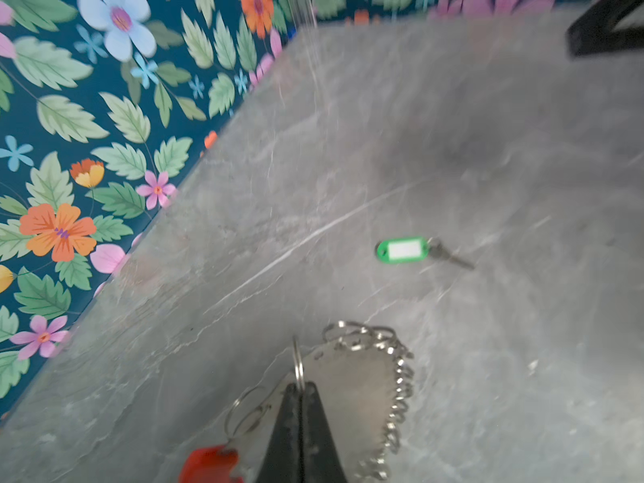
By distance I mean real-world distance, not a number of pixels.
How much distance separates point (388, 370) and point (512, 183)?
0.216 m

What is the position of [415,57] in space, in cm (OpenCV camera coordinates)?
(14.0, -26.3, 42.4)

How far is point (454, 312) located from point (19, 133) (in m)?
0.494

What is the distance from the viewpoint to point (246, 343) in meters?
0.276

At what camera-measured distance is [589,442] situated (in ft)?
0.614

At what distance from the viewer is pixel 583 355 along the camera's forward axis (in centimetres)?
21.0

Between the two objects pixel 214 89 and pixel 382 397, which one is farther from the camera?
pixel 214 89

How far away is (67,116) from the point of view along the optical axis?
0.318 metres

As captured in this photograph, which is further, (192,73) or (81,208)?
(192,73)

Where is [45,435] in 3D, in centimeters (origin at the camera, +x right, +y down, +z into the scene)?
(-31.1, 20.5, 28.2)

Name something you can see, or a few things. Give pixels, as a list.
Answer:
- key ring (397, 389)

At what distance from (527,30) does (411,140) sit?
0.230 metres

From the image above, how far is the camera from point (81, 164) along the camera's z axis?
1.122 ft

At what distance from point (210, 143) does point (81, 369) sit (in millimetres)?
364

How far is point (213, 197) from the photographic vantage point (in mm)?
397

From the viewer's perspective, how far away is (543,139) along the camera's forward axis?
0.304 metres

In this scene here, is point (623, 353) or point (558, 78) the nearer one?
point (623, 353)

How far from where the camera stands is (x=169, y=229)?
0.392 meters
